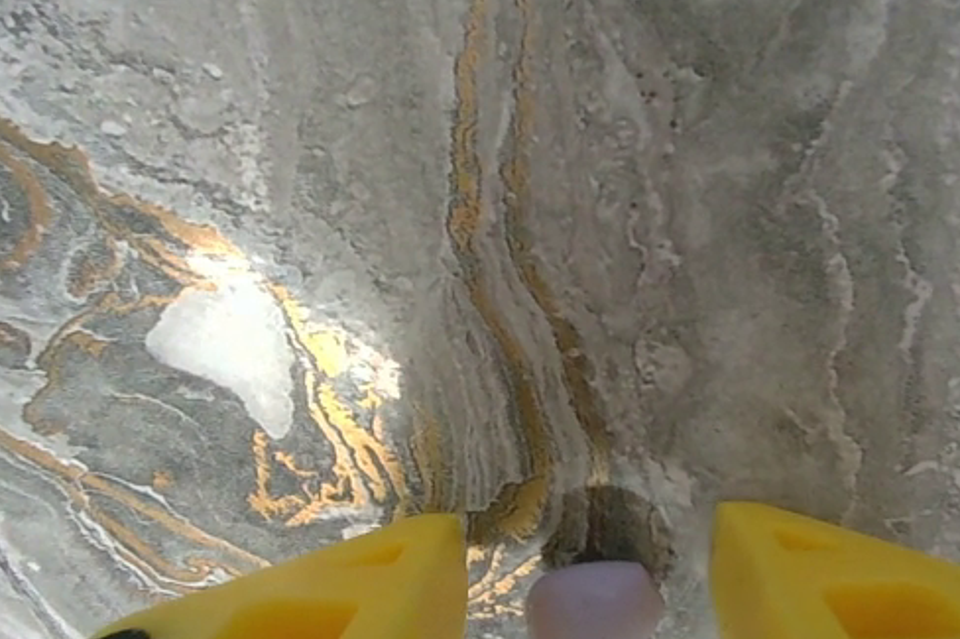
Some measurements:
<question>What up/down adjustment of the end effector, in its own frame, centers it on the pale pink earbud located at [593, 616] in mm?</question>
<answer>down by 4 millimetres</answer>
